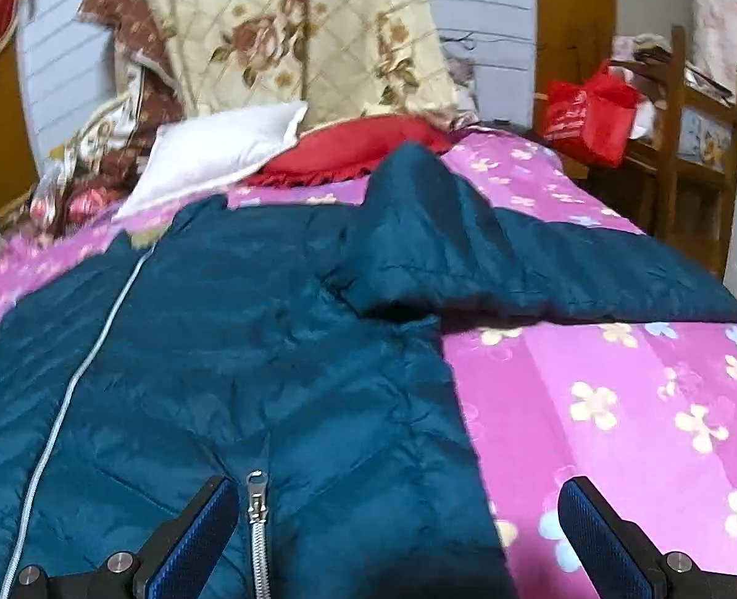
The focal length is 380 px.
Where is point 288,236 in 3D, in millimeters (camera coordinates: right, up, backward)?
(-83, 67, -390)

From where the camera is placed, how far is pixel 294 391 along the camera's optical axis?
0.685ft

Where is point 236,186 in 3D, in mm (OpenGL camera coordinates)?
(-256, 227, -691)

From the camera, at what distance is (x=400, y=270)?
0.252 metres

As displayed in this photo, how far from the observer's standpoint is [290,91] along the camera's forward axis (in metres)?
0.935

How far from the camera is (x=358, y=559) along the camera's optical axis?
12.6cm

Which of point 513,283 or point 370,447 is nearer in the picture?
point 370,447

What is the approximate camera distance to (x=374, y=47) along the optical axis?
923 mm

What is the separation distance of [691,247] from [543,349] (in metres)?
1.076

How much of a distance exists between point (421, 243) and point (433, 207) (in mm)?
47

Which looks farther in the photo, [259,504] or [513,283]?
[513,283]

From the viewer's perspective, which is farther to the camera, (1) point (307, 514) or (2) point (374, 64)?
(2) point (374, 64)

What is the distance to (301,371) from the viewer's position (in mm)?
222

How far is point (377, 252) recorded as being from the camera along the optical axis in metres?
0.265

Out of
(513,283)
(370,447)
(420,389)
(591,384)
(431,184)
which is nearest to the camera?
(370,447)

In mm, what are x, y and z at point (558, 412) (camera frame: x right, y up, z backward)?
(117, -66, -206)

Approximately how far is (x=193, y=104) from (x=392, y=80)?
54.4 cm

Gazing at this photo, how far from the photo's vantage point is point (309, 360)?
0.229 meters

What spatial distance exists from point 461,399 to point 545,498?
8.1 centimetres

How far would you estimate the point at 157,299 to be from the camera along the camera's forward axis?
0.329 m

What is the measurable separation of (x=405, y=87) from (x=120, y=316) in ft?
2.579

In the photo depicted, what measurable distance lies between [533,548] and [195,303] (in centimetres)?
31.0

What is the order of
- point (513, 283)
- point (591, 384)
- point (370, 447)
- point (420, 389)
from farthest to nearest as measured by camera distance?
point (513, 283), point (591, 384), point (420, 389), point (370, 447)
